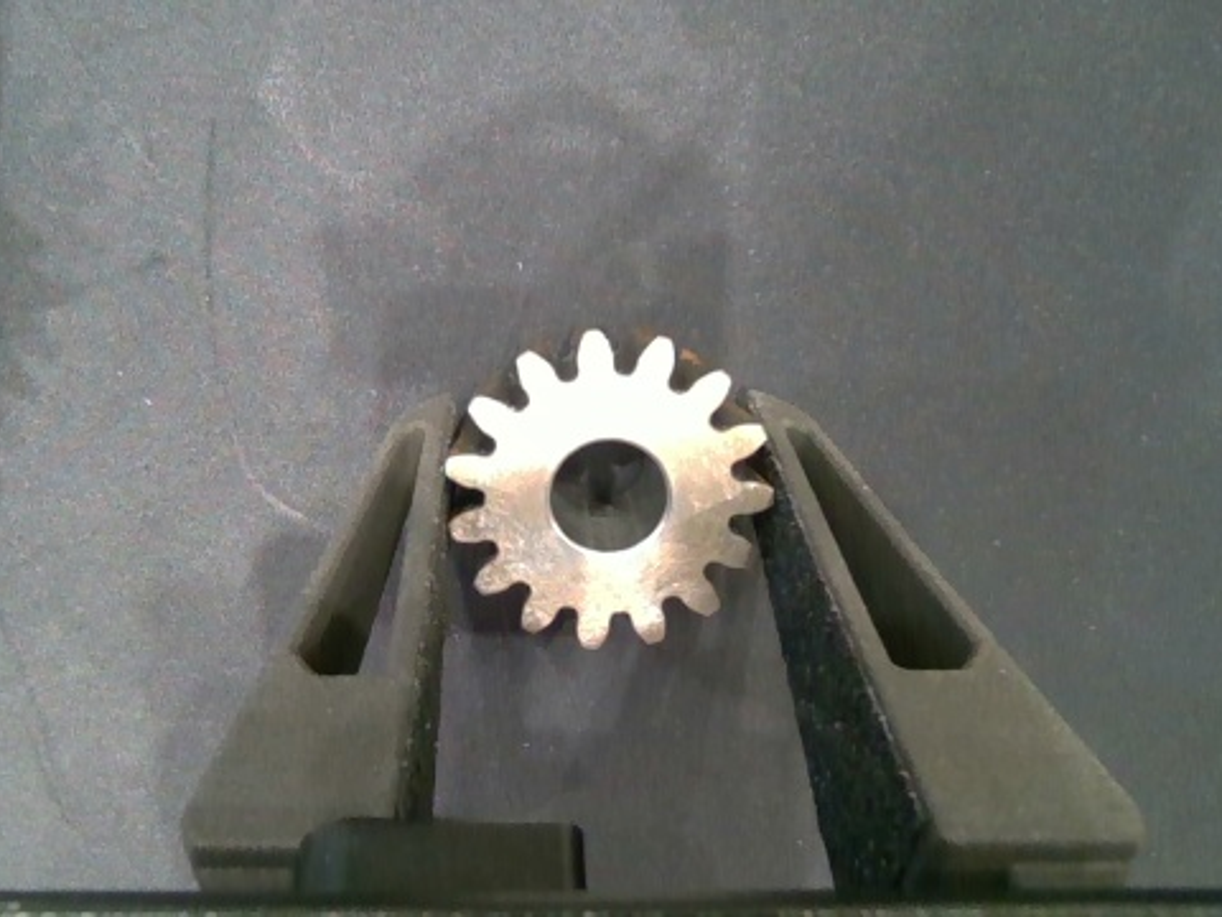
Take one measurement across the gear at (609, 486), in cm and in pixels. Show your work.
True size: about 3.8 cm
Edges: (596, 331), (620, 613)
Size in pixels = sqrt((620 - 596)^2 + (613 - 331)^2) = 283 px
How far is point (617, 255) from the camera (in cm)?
12.2
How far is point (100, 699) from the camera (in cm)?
14.2
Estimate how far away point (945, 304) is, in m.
0.12
